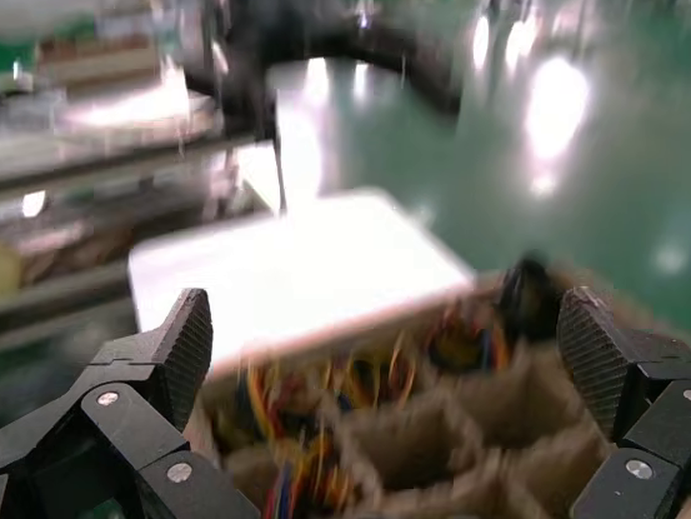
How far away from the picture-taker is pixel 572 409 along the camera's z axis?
1.331ft

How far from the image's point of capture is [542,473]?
0.382 meters

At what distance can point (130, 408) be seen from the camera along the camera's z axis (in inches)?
3.77

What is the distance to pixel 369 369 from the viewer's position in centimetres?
44.1

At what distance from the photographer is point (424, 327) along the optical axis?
1.537 ft

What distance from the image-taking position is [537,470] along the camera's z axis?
37.9 centimetres

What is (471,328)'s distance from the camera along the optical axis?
0.462 metres

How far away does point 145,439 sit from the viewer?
0.088 meters
